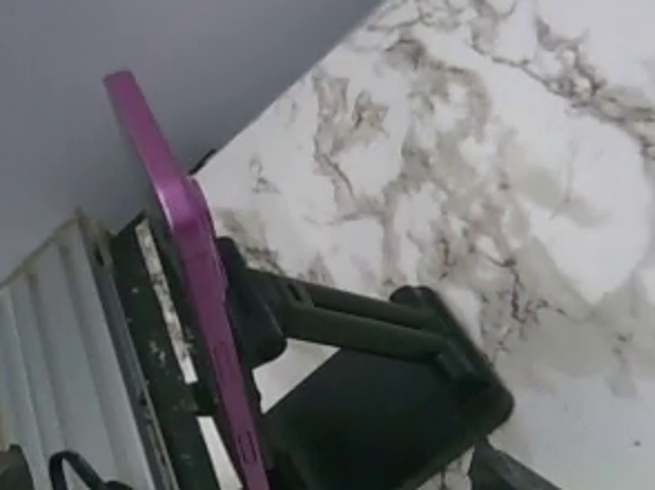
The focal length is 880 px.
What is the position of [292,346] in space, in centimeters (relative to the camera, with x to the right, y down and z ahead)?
(-1.6, 4.6, 38.9)

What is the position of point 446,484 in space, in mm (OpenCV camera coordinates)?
(44, 89, 318)

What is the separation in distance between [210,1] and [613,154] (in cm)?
23.6

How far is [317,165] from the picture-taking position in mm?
439

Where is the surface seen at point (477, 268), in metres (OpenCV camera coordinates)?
(0.060, 0.010, 0.356)

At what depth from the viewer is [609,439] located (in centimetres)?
29.3

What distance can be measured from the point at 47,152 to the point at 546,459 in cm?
33.7

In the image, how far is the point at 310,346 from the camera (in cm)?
38.2

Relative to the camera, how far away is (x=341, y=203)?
416mm

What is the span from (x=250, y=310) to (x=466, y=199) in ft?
0.47

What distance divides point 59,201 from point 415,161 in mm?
239

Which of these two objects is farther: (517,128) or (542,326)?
(517,128)

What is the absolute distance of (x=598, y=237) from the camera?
33.3cm

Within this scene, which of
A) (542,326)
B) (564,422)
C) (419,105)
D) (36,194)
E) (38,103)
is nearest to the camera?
(564,422)

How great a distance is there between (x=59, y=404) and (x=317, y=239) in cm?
17.6

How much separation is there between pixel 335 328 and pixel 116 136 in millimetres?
274

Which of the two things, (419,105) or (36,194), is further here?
(36,194)

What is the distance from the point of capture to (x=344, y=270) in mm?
396

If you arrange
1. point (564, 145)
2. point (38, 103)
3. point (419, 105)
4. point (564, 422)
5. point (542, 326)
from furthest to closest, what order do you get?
point (38, 103) > point (419, 105) > point (564, 145) > point (542, 326) > point (564, 422)

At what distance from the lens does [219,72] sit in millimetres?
507

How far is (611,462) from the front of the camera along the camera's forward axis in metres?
0.29

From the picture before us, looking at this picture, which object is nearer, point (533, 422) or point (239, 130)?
point (533, 422)

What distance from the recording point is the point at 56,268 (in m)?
0.53
